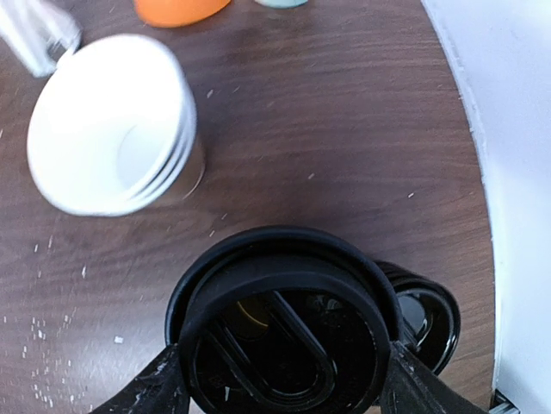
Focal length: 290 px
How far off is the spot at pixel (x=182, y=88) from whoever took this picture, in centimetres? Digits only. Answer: 11.5
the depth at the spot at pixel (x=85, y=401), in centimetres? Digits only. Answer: 20.7
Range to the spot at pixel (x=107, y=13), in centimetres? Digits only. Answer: 24.2
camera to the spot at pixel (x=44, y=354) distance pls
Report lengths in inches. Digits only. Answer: 8.2
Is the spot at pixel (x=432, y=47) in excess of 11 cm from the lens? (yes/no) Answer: Yes
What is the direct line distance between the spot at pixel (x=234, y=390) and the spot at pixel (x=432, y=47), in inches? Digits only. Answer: 13.3
